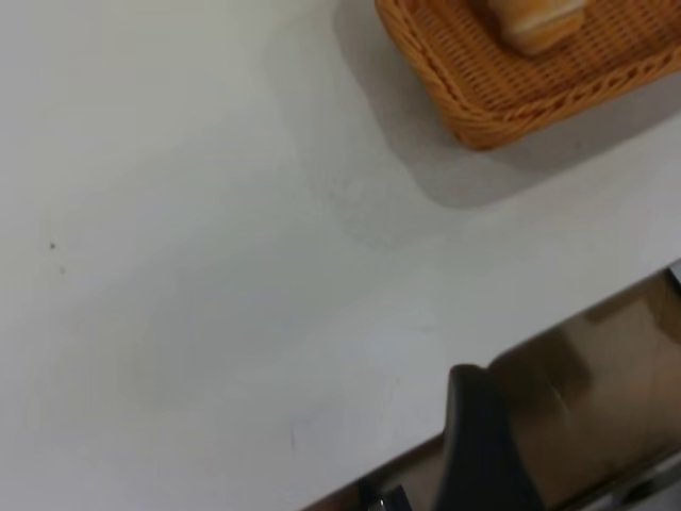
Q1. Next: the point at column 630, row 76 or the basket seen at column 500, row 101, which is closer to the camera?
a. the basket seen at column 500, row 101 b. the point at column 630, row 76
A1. b.

